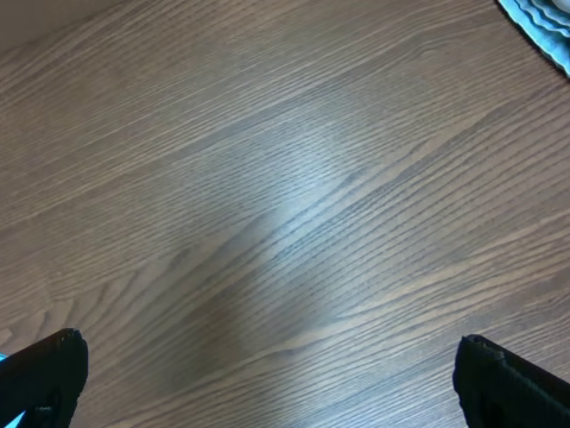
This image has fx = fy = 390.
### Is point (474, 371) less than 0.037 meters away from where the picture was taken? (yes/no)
No

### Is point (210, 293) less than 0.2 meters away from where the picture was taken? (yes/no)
No

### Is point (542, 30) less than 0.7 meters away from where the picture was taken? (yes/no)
Yes

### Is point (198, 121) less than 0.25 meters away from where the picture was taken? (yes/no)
No

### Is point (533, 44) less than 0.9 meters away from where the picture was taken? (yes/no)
Yes

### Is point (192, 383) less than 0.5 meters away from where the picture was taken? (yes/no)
Yes

